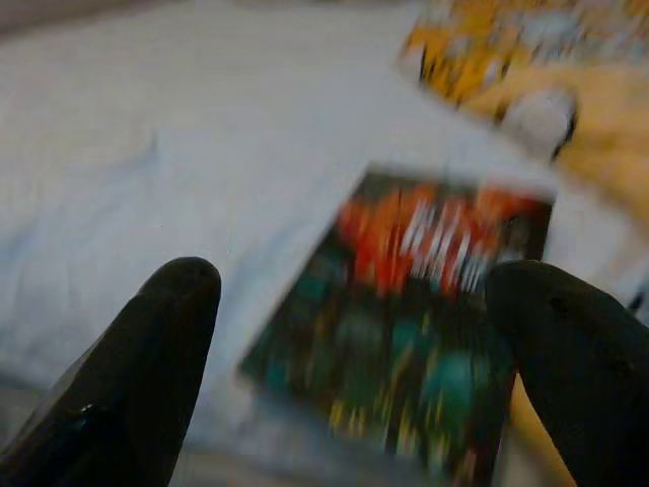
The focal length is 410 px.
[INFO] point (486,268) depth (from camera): 24.3 centimetres
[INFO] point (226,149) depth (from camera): 40.9 centimetres
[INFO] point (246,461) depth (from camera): 23.0 centimetres
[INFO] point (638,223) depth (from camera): 27.5 centimetres
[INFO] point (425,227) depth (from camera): 27.3 centimetres
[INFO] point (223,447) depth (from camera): 23.5 centimetres
